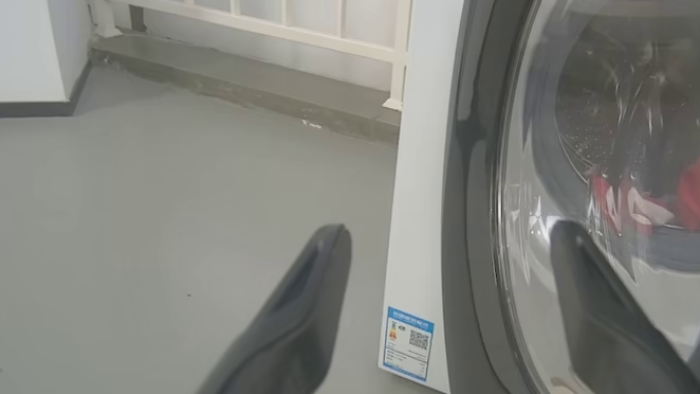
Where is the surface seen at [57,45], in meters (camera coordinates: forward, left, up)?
(1.596, 0.813, 0.429)

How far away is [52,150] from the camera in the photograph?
1.483 metres

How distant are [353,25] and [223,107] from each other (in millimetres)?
521

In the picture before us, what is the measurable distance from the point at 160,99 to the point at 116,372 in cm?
119.3

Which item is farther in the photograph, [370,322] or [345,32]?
[345,32]

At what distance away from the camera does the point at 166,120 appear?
5.455ft

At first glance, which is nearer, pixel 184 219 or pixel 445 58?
pixel 445 58

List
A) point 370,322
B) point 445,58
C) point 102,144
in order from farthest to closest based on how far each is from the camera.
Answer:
point 102,144
point 370,322
point 445,58

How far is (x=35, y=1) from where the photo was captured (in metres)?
1.498

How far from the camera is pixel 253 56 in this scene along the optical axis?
1.786 m

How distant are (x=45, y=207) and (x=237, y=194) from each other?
0.390m

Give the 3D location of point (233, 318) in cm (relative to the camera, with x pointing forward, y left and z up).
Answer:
(91.2, 18.9, -20.4)

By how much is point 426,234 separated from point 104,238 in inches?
29.98

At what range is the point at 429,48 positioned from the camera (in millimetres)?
510

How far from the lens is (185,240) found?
1.112 metres

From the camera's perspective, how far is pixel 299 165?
56.14 inches

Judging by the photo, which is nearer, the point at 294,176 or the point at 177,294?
the point at 177,294

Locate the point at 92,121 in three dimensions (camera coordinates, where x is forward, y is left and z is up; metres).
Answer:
(1.688, 0.757, 0.226)

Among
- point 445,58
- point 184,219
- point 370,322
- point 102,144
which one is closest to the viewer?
point 445,58

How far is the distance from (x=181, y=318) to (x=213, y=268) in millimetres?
142

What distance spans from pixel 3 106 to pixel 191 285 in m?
1.035

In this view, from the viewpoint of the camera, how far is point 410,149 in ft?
1.892

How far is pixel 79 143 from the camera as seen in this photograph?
1.541 metres
